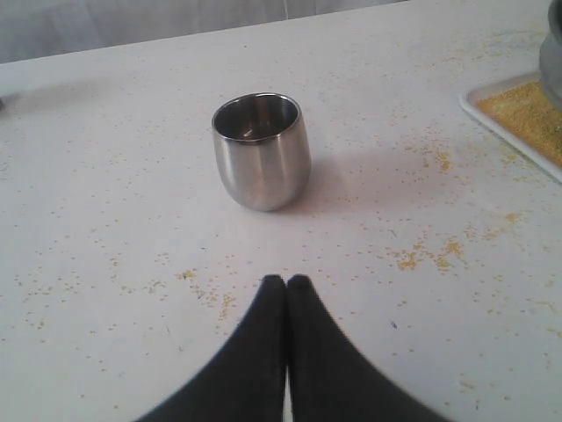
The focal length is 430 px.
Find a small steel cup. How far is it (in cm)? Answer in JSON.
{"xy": [262, 151], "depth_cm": 30.5}
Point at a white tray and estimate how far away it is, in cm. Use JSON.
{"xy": [469, 98], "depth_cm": 43.8}
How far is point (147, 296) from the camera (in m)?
0.304
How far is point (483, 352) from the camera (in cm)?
24.7
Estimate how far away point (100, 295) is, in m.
0.310
